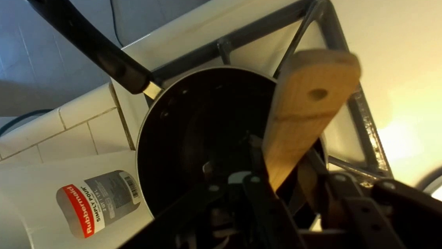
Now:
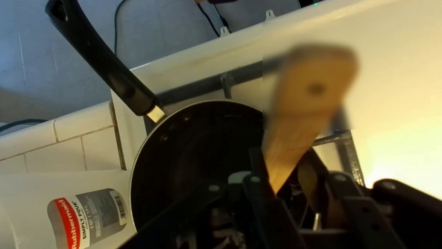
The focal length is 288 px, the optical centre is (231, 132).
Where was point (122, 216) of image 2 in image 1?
[135, 195]
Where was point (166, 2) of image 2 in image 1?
out of view
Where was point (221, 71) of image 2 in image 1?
[217, 36]
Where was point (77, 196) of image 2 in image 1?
[85, 181]
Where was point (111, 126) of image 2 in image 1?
[114, 107]
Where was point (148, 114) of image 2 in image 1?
[145, 91]
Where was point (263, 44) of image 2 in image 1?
[259, 1]
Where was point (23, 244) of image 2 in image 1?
[36, 233]
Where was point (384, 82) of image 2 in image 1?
[395, 26]
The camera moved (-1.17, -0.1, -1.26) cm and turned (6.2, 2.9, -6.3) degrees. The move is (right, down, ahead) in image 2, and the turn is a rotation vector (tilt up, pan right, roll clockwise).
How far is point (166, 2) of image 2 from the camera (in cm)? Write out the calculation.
Same point in image 1: out of view, so can't triangulate
Estimated depth ≈ 154.5 cm
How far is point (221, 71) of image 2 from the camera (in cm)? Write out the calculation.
Same point in image 1: (217, 36)
Lens distortion: small
Corrected for the turn = (217, 36) rotated by (-6.2, -2.9, 6.3) degrees = (212, 68)
Shift in x = 212 − 221 = -9 px, too small to triangulate
Estimated depth ≈ 38.8 cm
